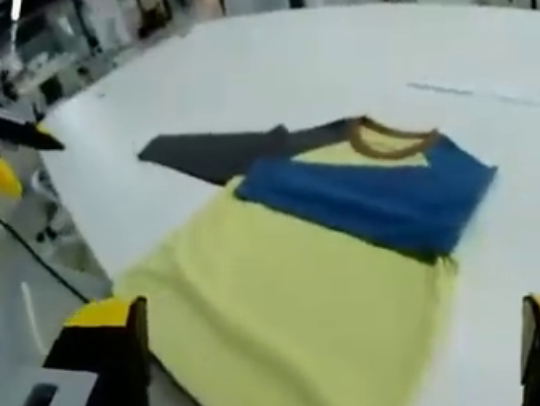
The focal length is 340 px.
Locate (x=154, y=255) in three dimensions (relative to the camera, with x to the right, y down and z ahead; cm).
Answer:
(-16.1, 7.6, 45.1)

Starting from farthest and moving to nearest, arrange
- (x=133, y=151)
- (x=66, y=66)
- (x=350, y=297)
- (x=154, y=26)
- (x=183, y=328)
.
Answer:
1. (x=154, y=26)
2. (x=66, y=66)
3. (x=133, y=151)
4. (x=183, y=328)
5. (x=350, y=297)

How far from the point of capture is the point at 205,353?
0.321 meters

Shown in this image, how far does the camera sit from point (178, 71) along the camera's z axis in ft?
3.660

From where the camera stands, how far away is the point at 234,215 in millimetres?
454

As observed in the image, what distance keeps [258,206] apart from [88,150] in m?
0.655

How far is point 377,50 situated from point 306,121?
0.324 m

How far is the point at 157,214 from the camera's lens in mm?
524

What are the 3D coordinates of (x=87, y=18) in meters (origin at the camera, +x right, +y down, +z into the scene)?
(-3.435, -3.024, 4.788)

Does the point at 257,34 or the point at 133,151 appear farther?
the point at 257,34

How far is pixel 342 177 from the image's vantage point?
44.0cm

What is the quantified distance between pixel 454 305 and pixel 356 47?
2.342 feet

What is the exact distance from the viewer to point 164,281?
1.338ft

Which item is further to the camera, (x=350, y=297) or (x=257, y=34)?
(x=257, y=34)

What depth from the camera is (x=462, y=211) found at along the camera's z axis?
0.317 meters

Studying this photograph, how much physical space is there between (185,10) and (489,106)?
641.6 centimetres

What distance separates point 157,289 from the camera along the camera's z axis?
404mm

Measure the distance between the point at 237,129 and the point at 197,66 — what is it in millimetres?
579

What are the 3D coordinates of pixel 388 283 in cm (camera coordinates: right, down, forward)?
(11.1, 8.0, 31.0)

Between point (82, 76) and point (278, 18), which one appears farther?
point (82, 76)

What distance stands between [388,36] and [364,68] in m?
0.213

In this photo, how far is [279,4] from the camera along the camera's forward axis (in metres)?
2.763

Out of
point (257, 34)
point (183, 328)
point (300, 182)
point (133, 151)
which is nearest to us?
point (183, 328)
